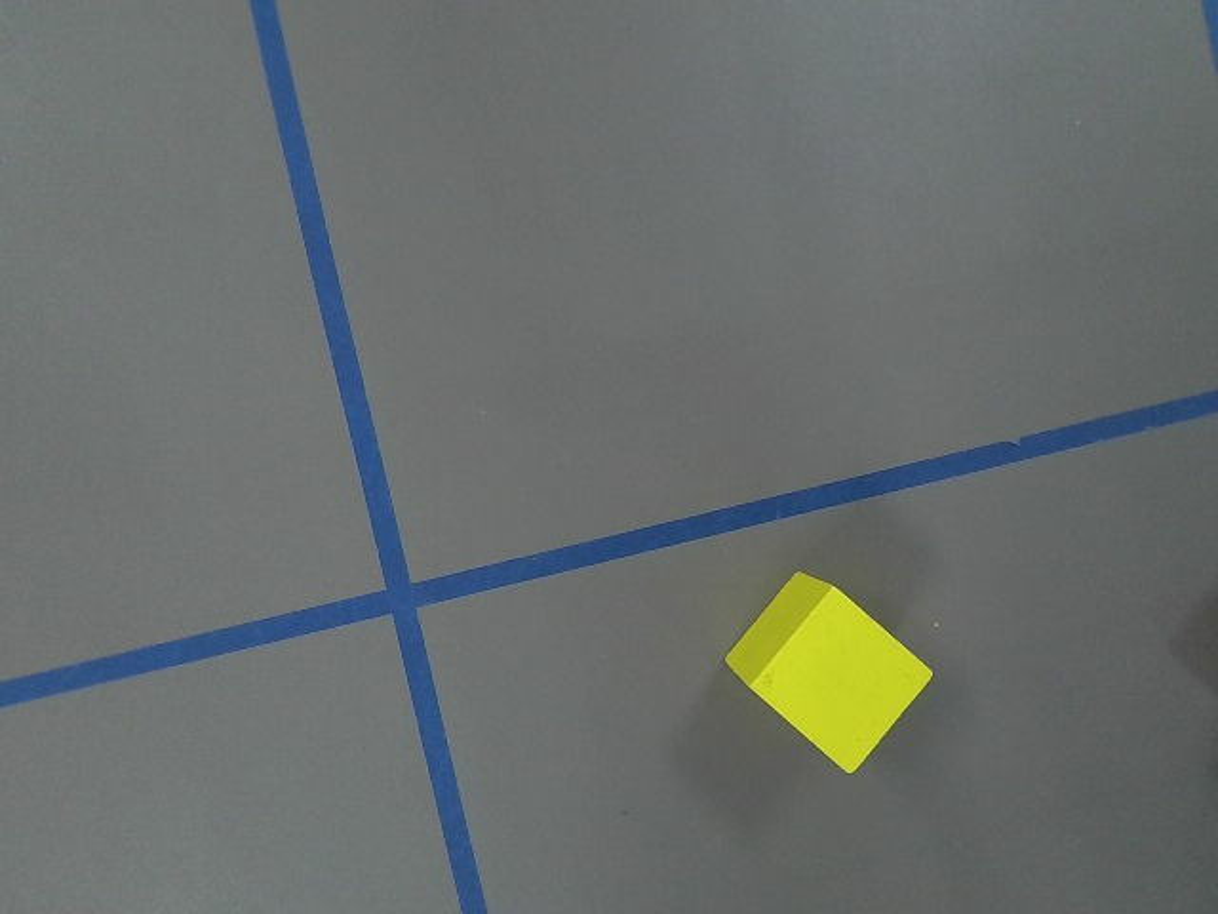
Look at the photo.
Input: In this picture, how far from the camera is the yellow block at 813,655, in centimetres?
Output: Depth: 32.3cm.
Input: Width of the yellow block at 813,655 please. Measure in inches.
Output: About 2.5in.
